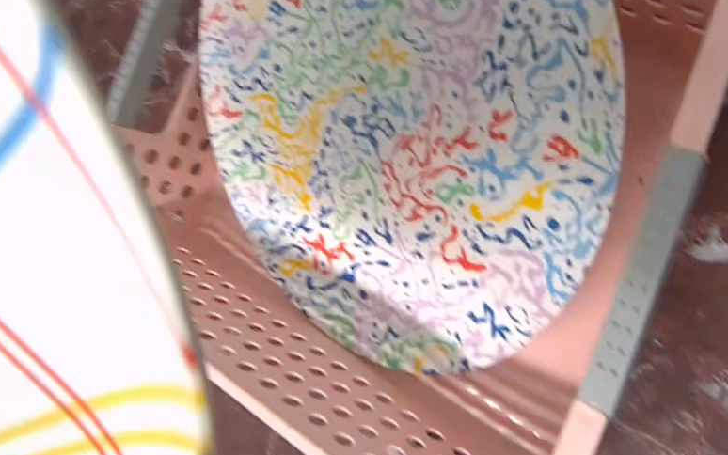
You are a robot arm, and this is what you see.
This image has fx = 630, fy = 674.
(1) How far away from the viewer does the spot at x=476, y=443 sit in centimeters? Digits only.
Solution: 29.3
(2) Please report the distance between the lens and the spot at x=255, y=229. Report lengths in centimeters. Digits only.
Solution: 38.4
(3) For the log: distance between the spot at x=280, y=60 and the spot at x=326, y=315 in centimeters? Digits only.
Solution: 13.1
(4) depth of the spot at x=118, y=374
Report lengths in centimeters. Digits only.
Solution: 12.3
